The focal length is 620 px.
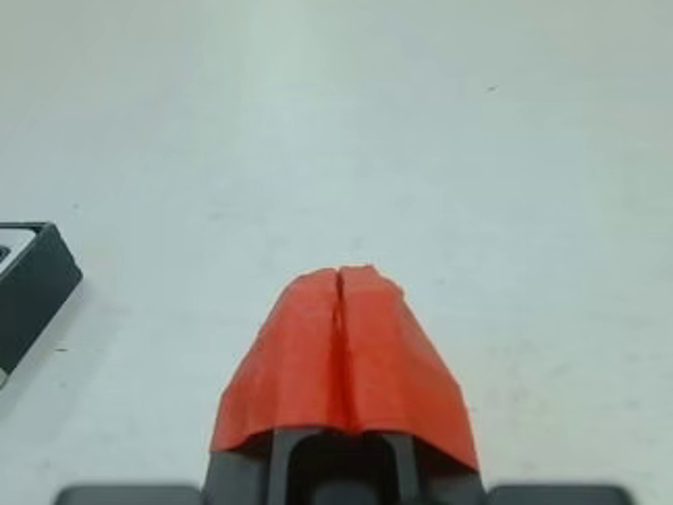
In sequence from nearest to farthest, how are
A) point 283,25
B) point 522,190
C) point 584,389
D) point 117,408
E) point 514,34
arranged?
point 584,389, point 117,408, point 522,190, point 514,34, point 283,25

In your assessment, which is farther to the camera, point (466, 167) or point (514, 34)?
point (514, 34)

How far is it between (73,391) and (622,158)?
0.172m

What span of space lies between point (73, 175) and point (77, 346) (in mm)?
108

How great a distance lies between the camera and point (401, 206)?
0.197m

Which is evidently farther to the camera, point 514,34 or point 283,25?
point 283,25

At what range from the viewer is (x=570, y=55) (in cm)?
26.3

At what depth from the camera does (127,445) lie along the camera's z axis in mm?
138

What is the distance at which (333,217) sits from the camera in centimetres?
19.9

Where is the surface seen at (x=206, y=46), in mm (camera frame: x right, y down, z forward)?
(-69, -108, 348)

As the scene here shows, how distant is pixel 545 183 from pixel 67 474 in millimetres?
155

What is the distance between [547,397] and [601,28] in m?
0.205

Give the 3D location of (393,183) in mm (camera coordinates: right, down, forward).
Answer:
(19, -22, 209)

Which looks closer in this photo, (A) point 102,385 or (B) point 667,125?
(A) point 102,385

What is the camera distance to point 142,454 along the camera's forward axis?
0.136m

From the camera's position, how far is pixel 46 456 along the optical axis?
0.140 metres

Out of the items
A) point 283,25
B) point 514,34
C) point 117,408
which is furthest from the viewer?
point 283,25

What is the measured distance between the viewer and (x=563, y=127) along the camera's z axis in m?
0.218

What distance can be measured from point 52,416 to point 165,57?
0.243 meters

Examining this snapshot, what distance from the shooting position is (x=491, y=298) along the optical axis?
15.6 centimetres

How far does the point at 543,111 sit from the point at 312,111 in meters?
0.090

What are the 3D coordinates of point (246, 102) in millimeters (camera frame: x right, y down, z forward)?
(-39, -64, 282)

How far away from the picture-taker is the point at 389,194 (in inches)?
8.00
